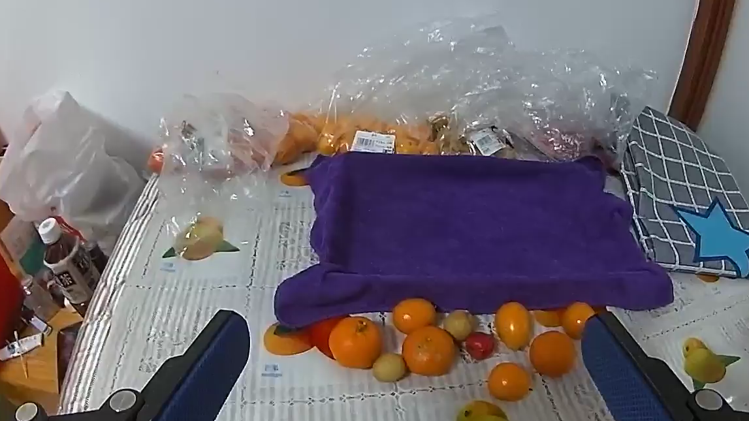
- Camera distance of the purple towel?
[1] 101 mm
[2] 441 mm
[3] 212 mm
- [2]
- Grasp planning: width of the large orange near (428, 349)?
[1] 42 mm
[2] 89 mm
[3] 61 mm
- [1]
- Can you tell how far the blue star is from the camera?
[1] 433 mm
[2] 250 mm
- [1]
